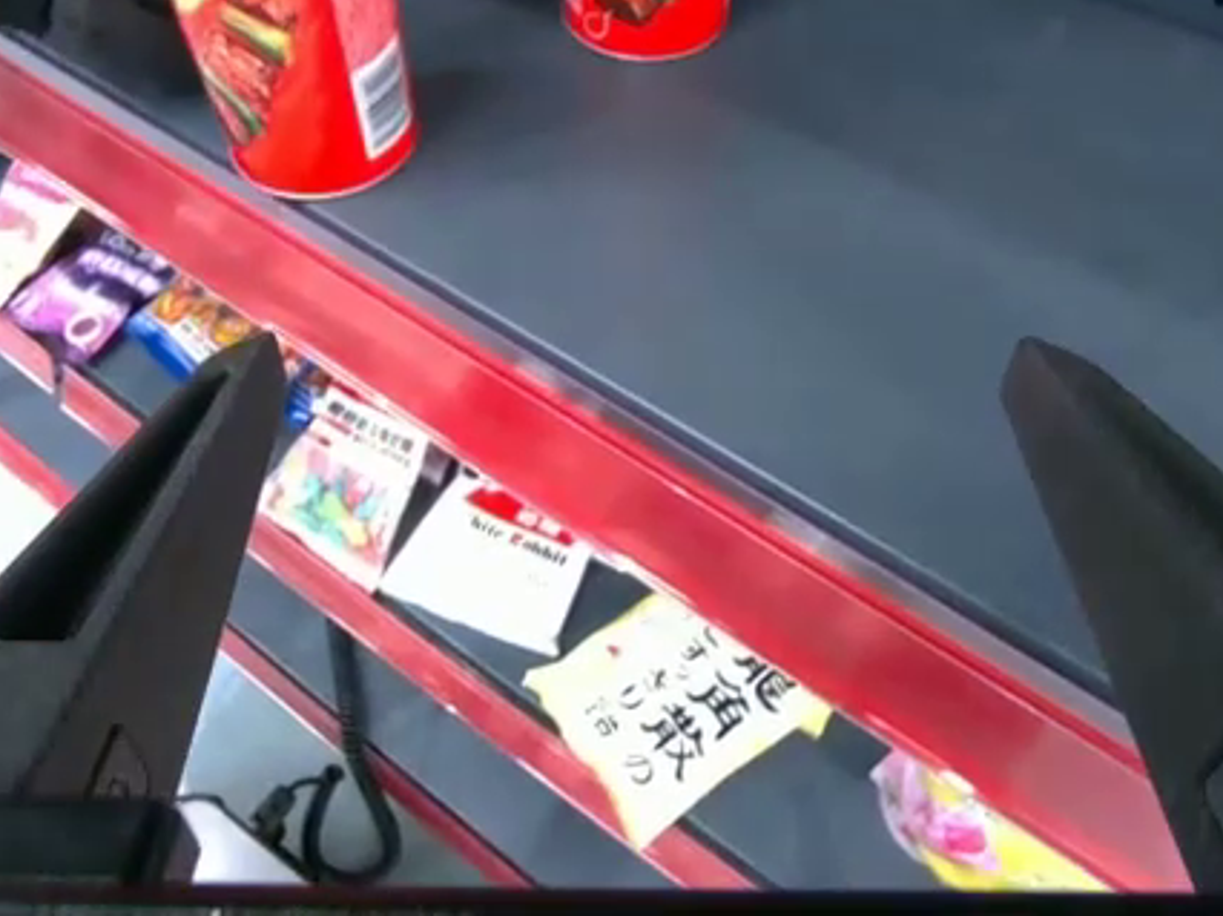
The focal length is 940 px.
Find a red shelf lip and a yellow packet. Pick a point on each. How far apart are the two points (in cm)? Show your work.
Red shelf lip: at (920, 676), depth ≈ 22.9 cm
Yellow packet: at (670, 704), depth ≈ 60.7 cm
Difference in the image plane ≈ 12.9 cm
Depth difference = 60.7 - 22.9 = 37.8 cm
Distance = sqrt(difference in the image plane^2 + depth difference^2) = sqrt(12.9^2 + 37.8^2) = 39.9 cm
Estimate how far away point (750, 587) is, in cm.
24.2
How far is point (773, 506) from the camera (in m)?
0.235
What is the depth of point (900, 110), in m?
0.344
